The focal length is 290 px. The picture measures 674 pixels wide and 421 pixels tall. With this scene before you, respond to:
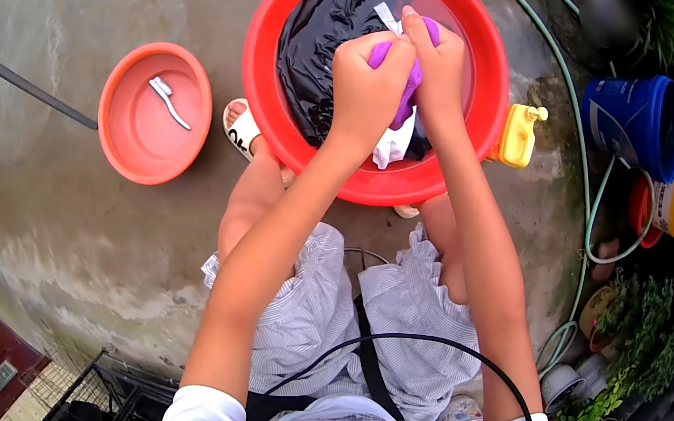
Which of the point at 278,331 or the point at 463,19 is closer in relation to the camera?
the point at 278,331

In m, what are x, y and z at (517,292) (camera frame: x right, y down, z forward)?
(0.192, 0.088, 0.257)

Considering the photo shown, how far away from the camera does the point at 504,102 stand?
55.7 cm

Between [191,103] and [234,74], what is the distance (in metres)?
0.14

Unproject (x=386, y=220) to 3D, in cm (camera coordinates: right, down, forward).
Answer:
(13.8, 2.9, 81.5)

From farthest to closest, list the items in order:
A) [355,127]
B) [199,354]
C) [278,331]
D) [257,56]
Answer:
[257,56] > [278,331] > [199,354] > [355,127]

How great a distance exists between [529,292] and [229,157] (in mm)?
1132

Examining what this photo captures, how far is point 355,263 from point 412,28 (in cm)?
71.7

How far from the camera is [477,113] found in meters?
0.61

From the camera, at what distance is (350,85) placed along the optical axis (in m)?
0.20

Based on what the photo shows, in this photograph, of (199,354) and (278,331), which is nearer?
(199,354)

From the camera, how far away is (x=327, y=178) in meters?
0.23

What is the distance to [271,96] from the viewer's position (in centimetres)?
60.1

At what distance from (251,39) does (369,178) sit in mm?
438

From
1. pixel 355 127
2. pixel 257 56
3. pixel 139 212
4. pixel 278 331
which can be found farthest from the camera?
pixel 139 212

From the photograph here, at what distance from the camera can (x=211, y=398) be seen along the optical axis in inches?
7.83

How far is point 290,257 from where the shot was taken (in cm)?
27.4

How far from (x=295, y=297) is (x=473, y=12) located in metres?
0.70

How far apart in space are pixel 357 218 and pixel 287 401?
0.51 m

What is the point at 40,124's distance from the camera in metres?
0.70

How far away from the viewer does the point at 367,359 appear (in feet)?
1.48

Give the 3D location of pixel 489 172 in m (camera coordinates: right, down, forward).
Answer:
(0.463, -0.106, 0.790)

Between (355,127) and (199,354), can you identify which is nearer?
(355,127)
